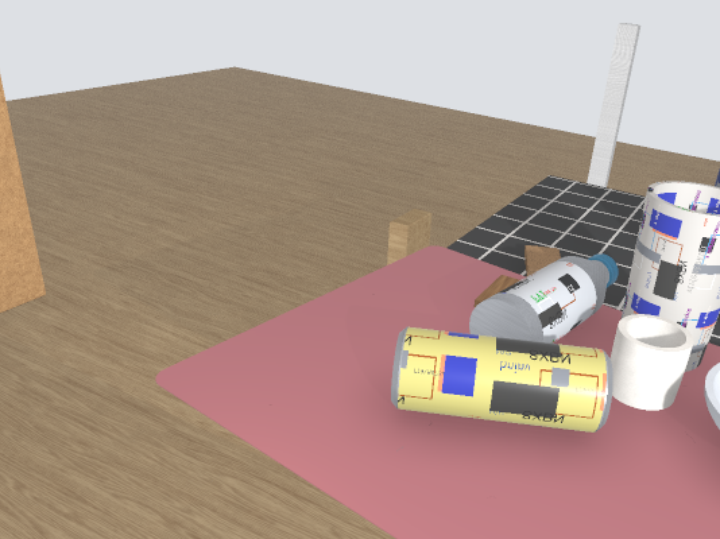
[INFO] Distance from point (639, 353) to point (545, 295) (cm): 8.1
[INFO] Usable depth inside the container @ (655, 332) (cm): 4.3
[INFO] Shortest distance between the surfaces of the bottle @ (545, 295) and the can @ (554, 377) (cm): 1.5
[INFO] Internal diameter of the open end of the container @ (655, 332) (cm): 4.1
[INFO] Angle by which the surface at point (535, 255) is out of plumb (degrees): 90
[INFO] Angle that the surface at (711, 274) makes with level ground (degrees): 88
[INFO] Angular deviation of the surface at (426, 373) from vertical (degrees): 29
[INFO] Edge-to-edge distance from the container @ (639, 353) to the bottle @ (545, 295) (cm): 3.9
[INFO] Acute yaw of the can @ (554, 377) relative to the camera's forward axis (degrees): 81
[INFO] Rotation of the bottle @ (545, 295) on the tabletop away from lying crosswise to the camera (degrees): 46
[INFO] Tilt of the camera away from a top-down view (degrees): 65
